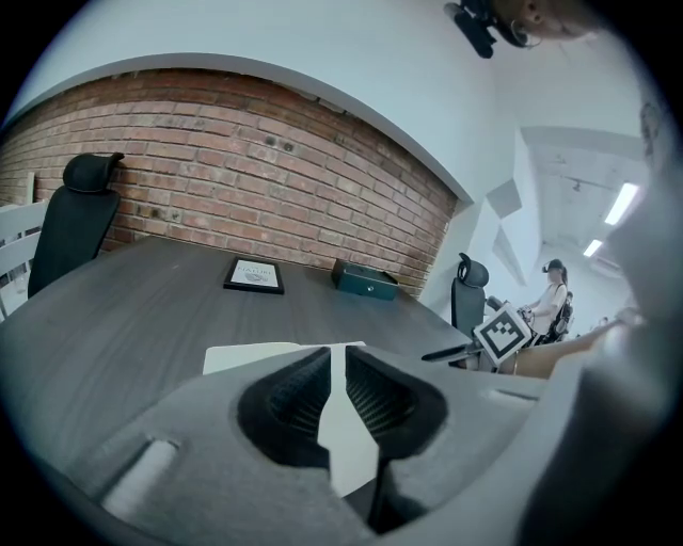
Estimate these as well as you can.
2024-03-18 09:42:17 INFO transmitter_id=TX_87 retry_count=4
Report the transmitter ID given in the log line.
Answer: TX_87
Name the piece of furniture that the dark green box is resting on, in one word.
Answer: Table
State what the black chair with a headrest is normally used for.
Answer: It is normally used for sitting on.
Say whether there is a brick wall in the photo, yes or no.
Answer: Yes, there is.
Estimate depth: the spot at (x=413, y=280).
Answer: 102.5 cm.
